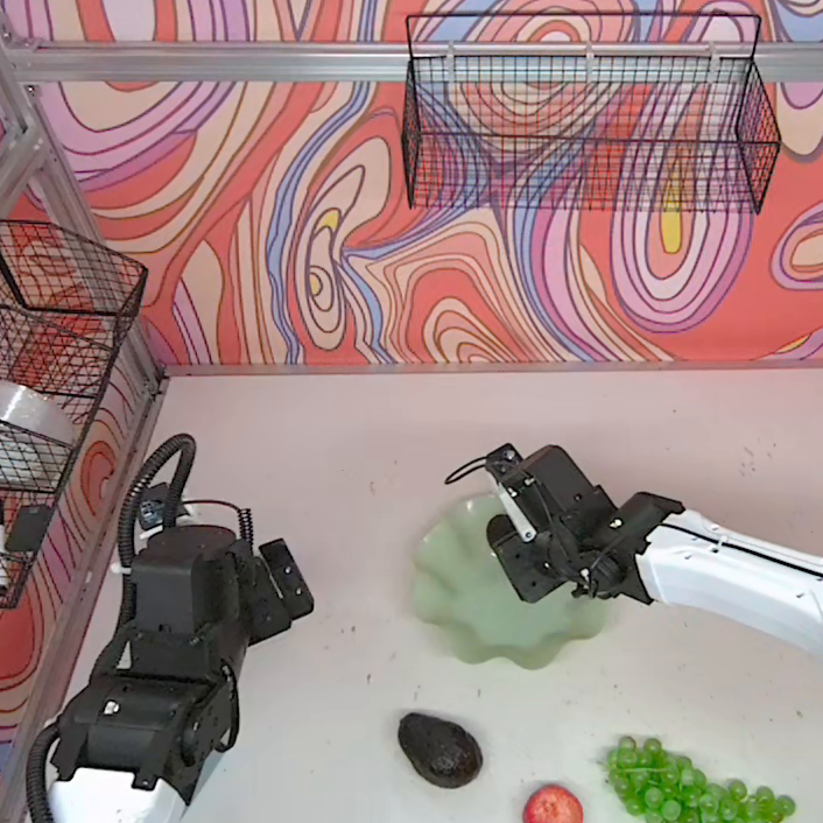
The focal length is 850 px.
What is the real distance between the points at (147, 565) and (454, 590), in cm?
48.2
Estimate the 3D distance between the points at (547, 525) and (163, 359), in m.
0.776
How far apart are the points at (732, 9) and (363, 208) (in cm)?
48.9
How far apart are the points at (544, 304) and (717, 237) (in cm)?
25.1
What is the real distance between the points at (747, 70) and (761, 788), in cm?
74.6
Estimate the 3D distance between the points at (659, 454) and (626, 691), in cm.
33.8
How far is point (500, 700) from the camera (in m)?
0.913
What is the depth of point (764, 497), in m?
1.110
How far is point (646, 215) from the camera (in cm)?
109.9
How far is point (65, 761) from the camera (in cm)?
48.8
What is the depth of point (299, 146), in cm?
101.4
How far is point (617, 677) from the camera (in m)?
0.938
